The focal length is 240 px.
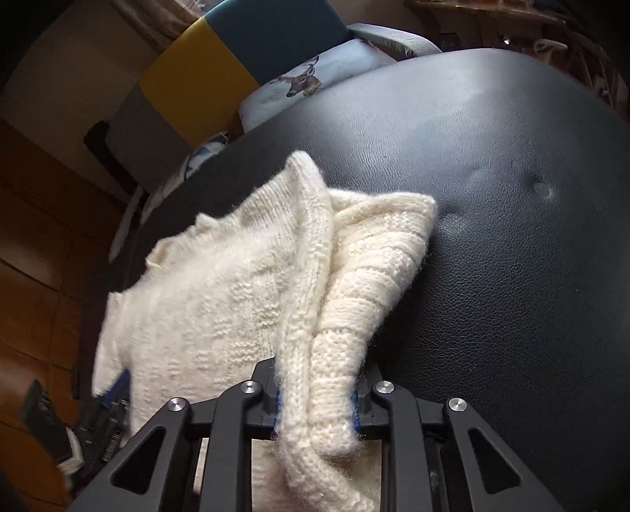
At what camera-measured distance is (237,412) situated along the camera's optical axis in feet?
0.221

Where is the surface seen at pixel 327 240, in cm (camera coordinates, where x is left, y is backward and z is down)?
(-0.6, -12.4, -1.8)

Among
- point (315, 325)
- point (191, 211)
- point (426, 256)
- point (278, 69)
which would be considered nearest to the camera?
point (315, 325)

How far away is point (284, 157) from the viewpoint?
0.261 m

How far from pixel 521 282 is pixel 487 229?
41 millimetres

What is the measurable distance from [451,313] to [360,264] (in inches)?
2.49

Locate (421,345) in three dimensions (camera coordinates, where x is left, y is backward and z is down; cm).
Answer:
(-6.0, -12.4, 3.9)

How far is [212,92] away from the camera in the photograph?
0.645m

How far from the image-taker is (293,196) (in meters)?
0.175

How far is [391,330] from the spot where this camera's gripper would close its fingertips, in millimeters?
45

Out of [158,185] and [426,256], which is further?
[158,185]

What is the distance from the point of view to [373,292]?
0.334 ft

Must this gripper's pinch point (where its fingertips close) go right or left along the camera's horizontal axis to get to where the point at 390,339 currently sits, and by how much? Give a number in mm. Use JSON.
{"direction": "right", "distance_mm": 43}

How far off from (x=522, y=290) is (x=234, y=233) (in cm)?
23.4

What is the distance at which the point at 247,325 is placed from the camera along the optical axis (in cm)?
15.7

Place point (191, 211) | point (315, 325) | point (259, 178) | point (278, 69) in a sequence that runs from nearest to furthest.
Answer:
point (315, 325) < point (259, 178) < point (191, 211) < point (278, 69)

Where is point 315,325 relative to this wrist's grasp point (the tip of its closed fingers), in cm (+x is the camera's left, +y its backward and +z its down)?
(0.1, 3.1, -1.6)

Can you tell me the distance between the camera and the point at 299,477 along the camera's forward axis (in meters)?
0.064

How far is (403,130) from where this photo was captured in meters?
0.190

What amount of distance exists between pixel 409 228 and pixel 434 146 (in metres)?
0.111

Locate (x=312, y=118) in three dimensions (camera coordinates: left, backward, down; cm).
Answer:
(0.3, -27.1, -20.5)

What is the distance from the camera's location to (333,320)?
97 millimetres

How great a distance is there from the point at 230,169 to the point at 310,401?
1.106 ft

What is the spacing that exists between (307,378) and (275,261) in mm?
99

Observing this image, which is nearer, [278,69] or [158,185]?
[278,69]

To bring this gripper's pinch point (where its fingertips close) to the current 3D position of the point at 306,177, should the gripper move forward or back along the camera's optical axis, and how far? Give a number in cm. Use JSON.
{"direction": "forward", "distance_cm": 3.3}

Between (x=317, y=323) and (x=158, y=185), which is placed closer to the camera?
(x=317, y=323)
